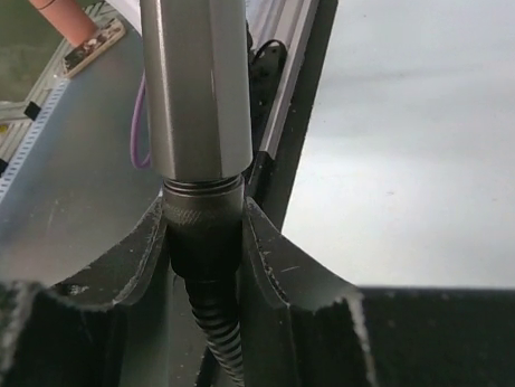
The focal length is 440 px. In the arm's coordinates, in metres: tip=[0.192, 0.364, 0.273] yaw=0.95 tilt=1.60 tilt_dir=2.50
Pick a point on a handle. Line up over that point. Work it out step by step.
Handle: pixel (189, 27)
Spot straight below the gripper: (368, 375)
Offset right in the picture: about 0.027 m (measured parallel to the ground, though from here the point appears left of the landing spot)
Offset up in the picture: about 0.004 m
Picture right, in the arm's axes = (cos(yaw), sin(yaw)) = (cos(0.95), sin(0.95)) = (0.582, 0.813)
Picture up, in the arm's axes = (-sin(yaw), cos(yaw)) = (-0.813, 0.582)
Move = offset right * picture right + offset up * picture up = 0.027 * (0.582, 0.813) + 0.004 * (-0.813, 0.582) = (0.012, 0.024) m
Target = tip + move = (0.192, 0.364) + (0.012, 0.024) = (0.204, 0.388) m
Distance to move = sqrt(0.012^2 + 0.024^2) = 0.027 m
Already lined up (within 0.02 m)? 0.027 >= 0.02, so no
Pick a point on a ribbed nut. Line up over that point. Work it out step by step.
Ribbed nut: pixel (203, 215)
Spot straight below the gripper: (368, 375)
Offset right in the picture: about 0.011 m (measured parallel to the ground, though from here the point appears left of the landing spot)
Offset up in the picture: about -0.022 m (measured parallel to the ground, though from here the point appears above the landing spot)
Picture right, in the arm's axes = (cos(yaw), sin(yaw)) = (cos(0.95), sin(0.95)) = (0.582, 0.813)
Picture up, in the arm's axes = (-sin(yaw), cos(yaw)) = (-0.813, 0.582)
Move = offset right * picture right + offset up * picture up = 0.011 * (0.582, 0.813) + (-0.022) * (-0.813, 0.582) = (0.024, -0.004) m
Target = tip + move = (0.192, 0.364) + (0.024, -0.004) = (0.216, 0.360) m
Distance to move = sqrt(0.024^2 + (-0.004)^2) = 0.024 m
Already lined up (within 0.02 m)? 0.024 >= 0.02, so no
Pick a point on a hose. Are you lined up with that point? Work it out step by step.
Hose: pixel (222, 330)
Spot straight below the gripper: (368, 375)
Offset right in the picture: about 0.001 m
Offset up in the picture: about -0.041 m (measured parallel to the ground, though from here the point appears above the landing spot)
Picture right, in the arm's axes = (cos(yaw), sin(yaw)) = (cos(0.95), sin(0.95)) = (0.582, 0.813)
Picture up, in the arm's axes = (-sin(yaw), cos(yaw)) = (-0.813, 0.582)
Move = offset right * picture right + offset up * picture up = 0.001 * (0.582, 0.813) + (-0.041) * (-0.813, 0.582) = (0.034, -0.023) m
Target = tip + move = (0.192, 0.364) + (0.034, -0.023) = (0.226, 0.341) m
Distance to move = sqrt(0.034^2 + (-0.023)^2) = 0.041 m
Lined up (within 0.02 m)? 0.041 >= 0.02, so no
